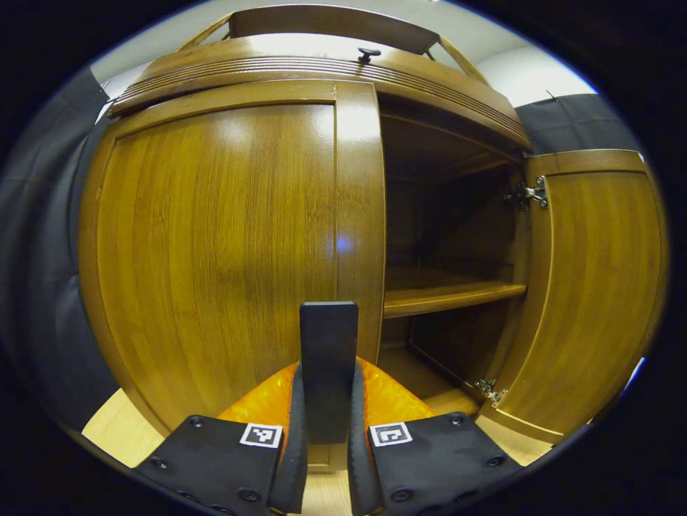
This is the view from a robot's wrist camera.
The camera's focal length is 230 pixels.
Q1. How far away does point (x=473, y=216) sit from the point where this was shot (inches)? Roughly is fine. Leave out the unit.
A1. 15

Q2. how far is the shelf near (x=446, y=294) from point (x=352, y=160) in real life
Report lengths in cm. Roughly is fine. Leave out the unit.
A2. 19

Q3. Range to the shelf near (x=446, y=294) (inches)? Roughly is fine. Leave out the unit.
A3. 10

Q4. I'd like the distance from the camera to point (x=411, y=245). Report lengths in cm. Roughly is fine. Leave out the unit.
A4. 57

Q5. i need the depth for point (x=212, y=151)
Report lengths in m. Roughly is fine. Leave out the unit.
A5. 0.15

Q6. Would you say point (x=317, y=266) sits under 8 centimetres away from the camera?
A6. No.

